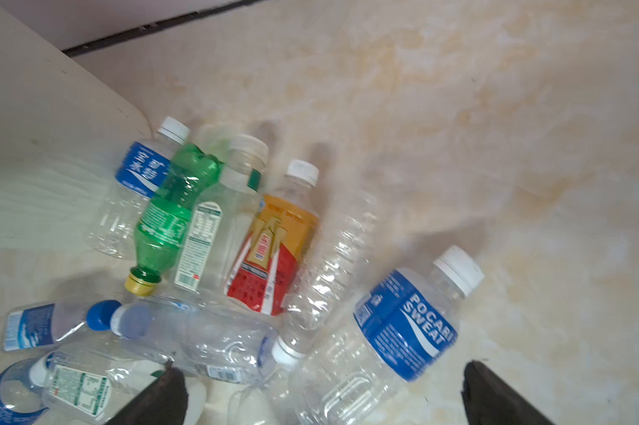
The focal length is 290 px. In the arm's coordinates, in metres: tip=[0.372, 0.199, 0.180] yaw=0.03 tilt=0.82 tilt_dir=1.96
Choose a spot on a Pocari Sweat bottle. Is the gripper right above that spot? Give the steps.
Pocari Sweat bottle: pixel (384, 346)
Going straight down, the gripper lands at: (377, 341)
Offset right in the image ~ 0.005 m
Offset up in the image ~ -0.003 m
Image right, in the arm's axes = (cos(yaw), sin(yaw)) = (cos(0.03), sin(0.03)) = (1.000, 0.030)
Image up, in the arm's axes = (-sin(yaw), cos(yaw)) = (-0.030, 1.000)
Move = offset right * image right + offset up * image up = 0.005 * (1.000, 0.030) + (-0.003) * (-0.030, 1.000) = (0.005, -0.003) m
New position = tip + move = (0.372, 0.199) + (0.005, -0.003) = (0.377, 0.196) m
Length of the move = sqrt(0.005**2 + (-0.003)**2) = 0.006 m
Lined up (within 0.02 m)? 0.006 < 0.02, so yes
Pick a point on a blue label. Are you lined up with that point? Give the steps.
Blue label: pixel (410, 334)
Going straight down, the gripper lands at: (377, 341)
Offset right in the image ~ 0.022 m
Offset up in the image ~ 0.004 m
Image right, in the arm's axes = (cos(yaw), sin(yaw)) = (cos(0.03), sin(0.03)) = (1.000, 0.030)
Image up, in the arm's axes = (-sin(yaw), cos(yaw)) = (-0.030, 1.000)
Move = offset right * image right + offset up * image up = 0.022 * (1.000, 0.030) + 0.004 * (-0.030, 1.000) = (0.022, 0.005) m
New position = tip + move = (0.372, 0.199) + (0.022, 0.005) = (0.394, 0.204) m
Length of the move = sqrt(0.022**2 + 0.005**2) = 0.023 m
Lined up (within 0.02 m)? 0.023 >= 0.02, so no
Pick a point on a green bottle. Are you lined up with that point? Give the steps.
Green bottle: pixel (195, 168)
Going straight down, the gripper lands at: (377, 341)
Offset right in the image ~ -0.182 m
Offset up in the image ~ 0.152 m
Image right, in the arm's axes = (cos(yaw), sin(yaw)) = (cos(0.03), sin(0.03)) = (1.000, 0.030)
Image up, in the arm's axes = (-sin(yaw), cos(yaw)) = (-0.030, 1.000)
Move = offset right * image right + offset up * image up = -0.182 * (1.000, 0.030) + 0.152 * (-0.030, 1.000) = (-0.187, 0.147) m
New position = tip + move = (0.372, 0.199) + (-0.187, 0.147) = (0.185, 0.346) m
Length of the move = sqrt((-0.187)**2 + 0.147**2) = 0.238 m
Lined up (within 0.02 m)? 0.238 >= 0.02, so no
